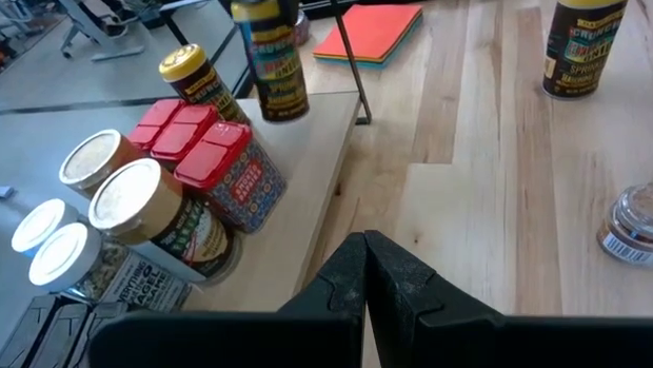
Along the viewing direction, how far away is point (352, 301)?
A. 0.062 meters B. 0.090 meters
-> A. 0.062 meters
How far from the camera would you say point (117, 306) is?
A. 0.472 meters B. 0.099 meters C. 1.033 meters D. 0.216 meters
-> D. 0.216 meters
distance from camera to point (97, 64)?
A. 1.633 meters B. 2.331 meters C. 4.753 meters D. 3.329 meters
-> D. 3.329 meters
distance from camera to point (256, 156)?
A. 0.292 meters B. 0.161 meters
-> A. 0.292 meters
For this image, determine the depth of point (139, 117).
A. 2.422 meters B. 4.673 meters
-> A. 2.422 meters
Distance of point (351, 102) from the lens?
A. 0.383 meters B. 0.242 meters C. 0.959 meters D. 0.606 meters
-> A. 0.383 meters
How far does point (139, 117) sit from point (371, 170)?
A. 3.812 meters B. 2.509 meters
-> B. 2.509 meters
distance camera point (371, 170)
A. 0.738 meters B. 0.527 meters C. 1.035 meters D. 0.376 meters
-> D. 0.376 meters
